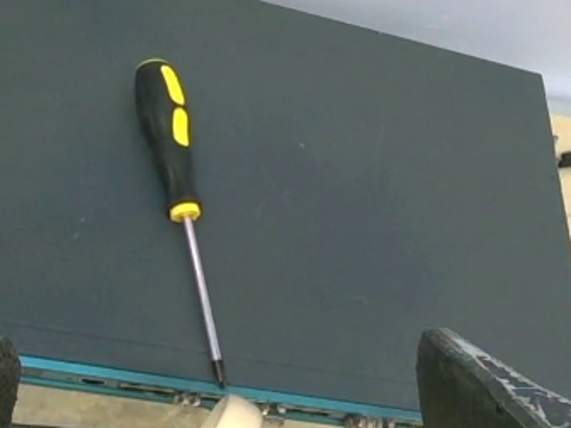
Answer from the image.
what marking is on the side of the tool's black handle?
two yellow patches
How far into the scene is point (548, 343), counting from the camera?
0.468m
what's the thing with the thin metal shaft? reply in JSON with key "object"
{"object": "screwdriver"}
dist point (133, 160) to the point seen at (345, 199)?
0.136m
What's the camera's distance to the point seen at (345, 199)?
0.469m
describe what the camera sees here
A black and yellow screwdriver lies on a dark grey flat surface with a teal edge, with dark gripper parts showing at the lower corners.
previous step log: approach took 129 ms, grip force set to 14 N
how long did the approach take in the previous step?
The approach took 129 ms.
